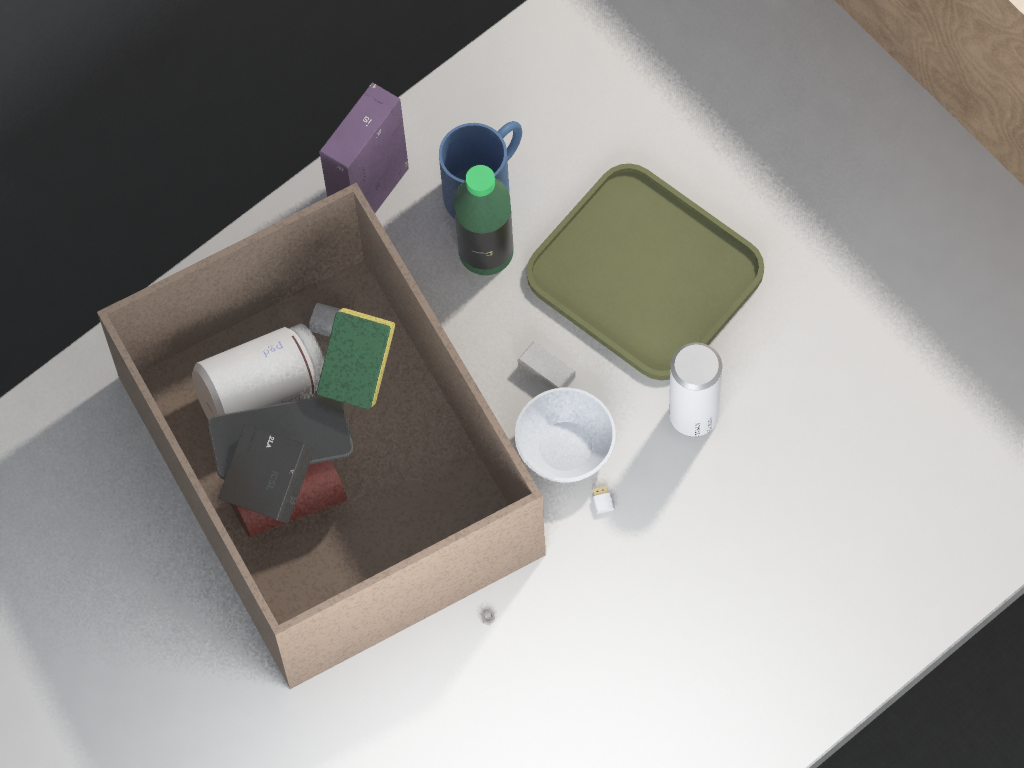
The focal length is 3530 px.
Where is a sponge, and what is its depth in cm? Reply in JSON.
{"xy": [355, 358], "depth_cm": 361.1}
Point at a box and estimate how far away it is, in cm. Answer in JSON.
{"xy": [266, 473], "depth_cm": 358.5}
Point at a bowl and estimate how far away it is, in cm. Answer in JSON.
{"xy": [565, 434], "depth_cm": 372.8}
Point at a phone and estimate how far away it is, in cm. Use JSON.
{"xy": [289, 422], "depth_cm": 363.4}
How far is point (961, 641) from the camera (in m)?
3.641
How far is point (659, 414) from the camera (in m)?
3.739
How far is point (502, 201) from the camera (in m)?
3.691
